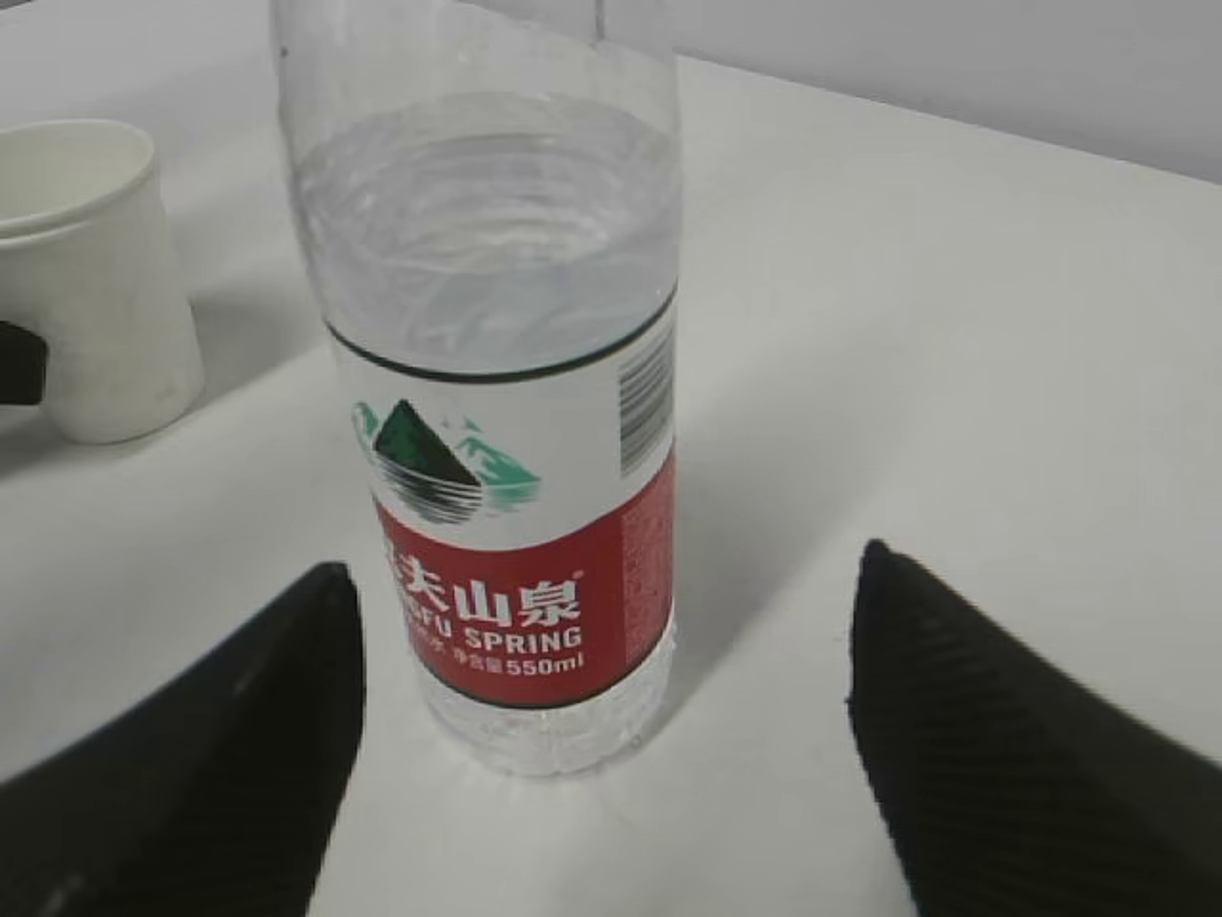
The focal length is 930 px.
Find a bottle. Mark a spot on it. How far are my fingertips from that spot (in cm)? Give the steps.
Where the fingertips would meet: at (606, 620), depth ≈ 12.1 cm
Bottle: at (482, 148), depth ≈ 13.5 cm
Forward = object depth - fingertip depth = 13.5 - 12.1 = 1.4 cm
Right of the fingertips ≈ -1.8 cm
Down from the fingertips ≈ -6.5 cm
Total distance = √(forward² + right² + down²) = √(1.4² + (-1.8)² + (-6.5)²) = 6.9 cm
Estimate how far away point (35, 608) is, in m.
0.273
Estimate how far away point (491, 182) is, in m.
0.137
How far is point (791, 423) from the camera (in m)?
0.326
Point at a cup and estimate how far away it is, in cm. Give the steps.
Pixel: (90, 285)
Edges: (51, 123), (123, 438)
Span in the image = √((123 - 51)² + (438 - 123)²) = 323 px
Actual span ≈ 10.7 cm
Distance = focal length · actual span / span in the image = 930 · 10.7 / 323 = 30.8 cm
